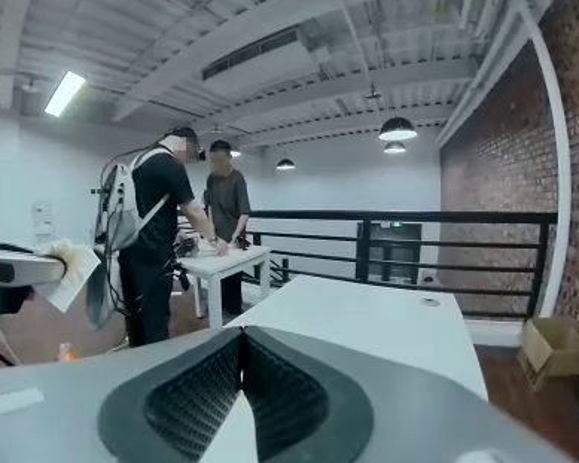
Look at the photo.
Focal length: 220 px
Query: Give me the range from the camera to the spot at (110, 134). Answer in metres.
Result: 3.100 m.
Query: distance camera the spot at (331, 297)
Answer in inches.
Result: 30.2 in.
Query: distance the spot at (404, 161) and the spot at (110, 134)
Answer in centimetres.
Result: 655.8 cm.
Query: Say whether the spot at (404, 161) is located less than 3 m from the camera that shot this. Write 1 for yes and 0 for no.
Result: 0
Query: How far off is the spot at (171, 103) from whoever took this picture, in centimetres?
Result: 338.6 cm.
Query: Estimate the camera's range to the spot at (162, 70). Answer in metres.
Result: 2.211 m.
